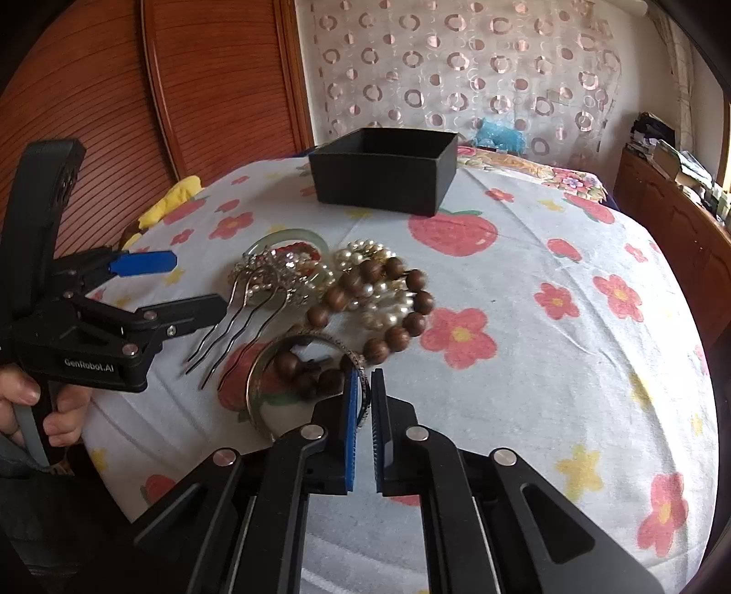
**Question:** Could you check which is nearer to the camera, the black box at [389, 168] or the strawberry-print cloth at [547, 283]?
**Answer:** the strawberry-print cloth

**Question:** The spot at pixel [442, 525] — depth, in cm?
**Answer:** 4.3 cm

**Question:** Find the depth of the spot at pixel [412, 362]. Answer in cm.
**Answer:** 14.4 cm

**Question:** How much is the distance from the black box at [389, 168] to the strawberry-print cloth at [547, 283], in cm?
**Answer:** 15.9 cm

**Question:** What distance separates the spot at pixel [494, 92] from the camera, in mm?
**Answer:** 1352 mm

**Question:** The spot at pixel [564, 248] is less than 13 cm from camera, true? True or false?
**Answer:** false

